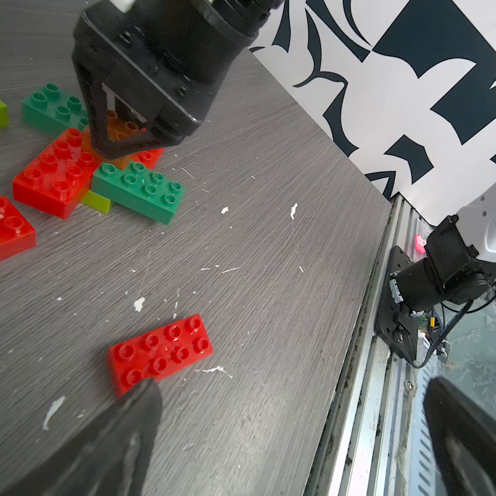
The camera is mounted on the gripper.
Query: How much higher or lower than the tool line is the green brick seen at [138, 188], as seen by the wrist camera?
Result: 1.8 cm up.
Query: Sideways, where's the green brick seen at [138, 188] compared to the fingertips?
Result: It comes to 12.4 cm to the left.
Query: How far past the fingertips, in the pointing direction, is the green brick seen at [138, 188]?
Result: 16.2 cm more.
